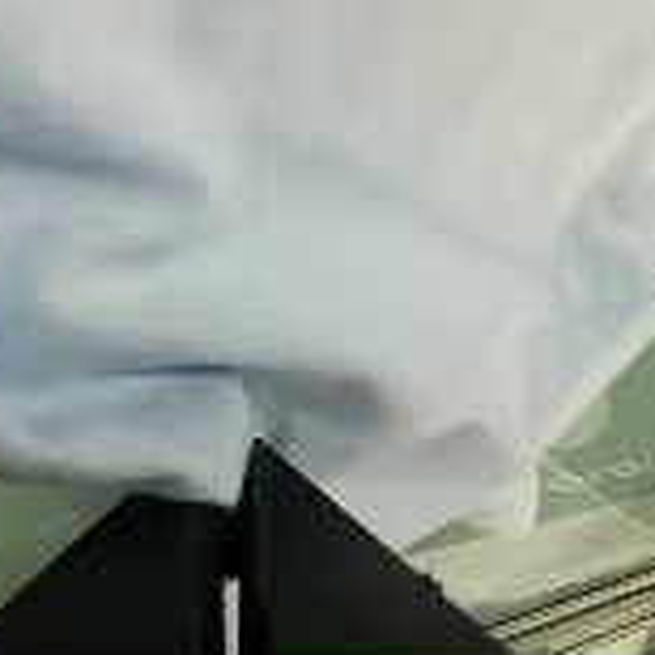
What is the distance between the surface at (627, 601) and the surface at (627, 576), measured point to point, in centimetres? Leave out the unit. 1.7
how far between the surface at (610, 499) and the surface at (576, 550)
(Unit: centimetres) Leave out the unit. 2.6
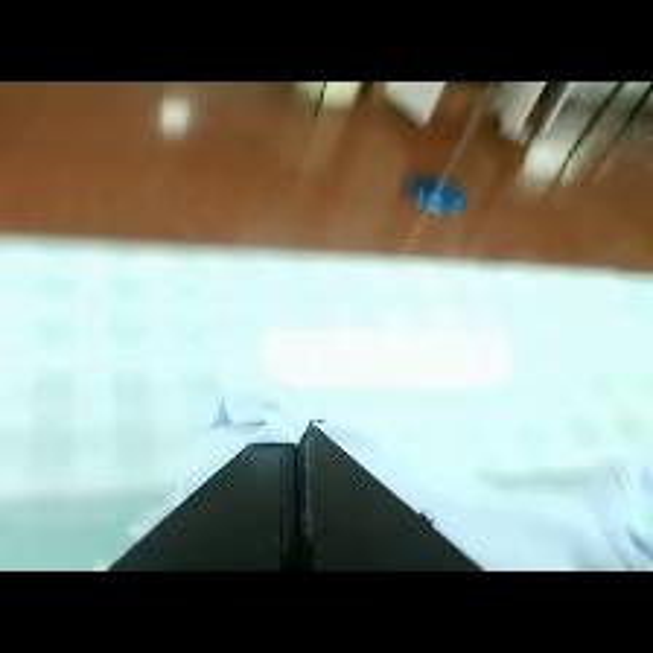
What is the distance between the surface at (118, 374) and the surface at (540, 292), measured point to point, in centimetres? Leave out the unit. 64.4
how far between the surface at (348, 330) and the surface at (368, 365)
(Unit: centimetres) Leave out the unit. 6.0
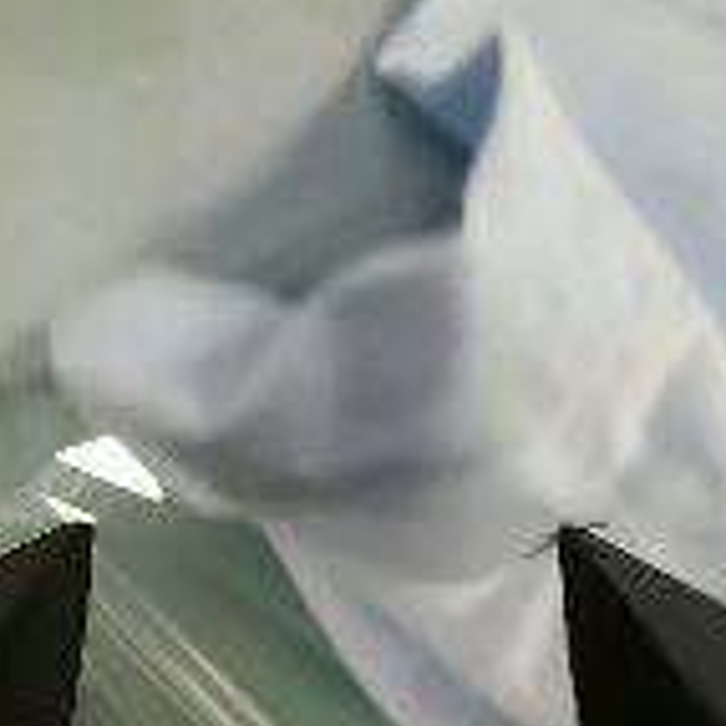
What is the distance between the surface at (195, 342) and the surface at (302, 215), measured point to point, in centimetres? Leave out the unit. 2.7
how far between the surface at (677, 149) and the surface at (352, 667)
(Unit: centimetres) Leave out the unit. 13.0
